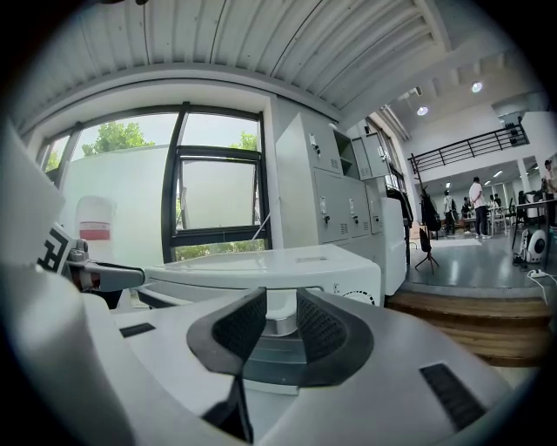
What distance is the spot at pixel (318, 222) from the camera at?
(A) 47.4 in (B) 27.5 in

(B)

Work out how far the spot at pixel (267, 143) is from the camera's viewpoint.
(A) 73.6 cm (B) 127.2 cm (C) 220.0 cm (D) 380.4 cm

(B)

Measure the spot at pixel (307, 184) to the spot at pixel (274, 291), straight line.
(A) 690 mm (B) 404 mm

(A)

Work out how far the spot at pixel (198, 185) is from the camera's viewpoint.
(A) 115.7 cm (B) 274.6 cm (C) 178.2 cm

(A)

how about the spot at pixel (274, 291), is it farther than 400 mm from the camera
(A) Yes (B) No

(B)

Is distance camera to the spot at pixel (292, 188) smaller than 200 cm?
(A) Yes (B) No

(A)

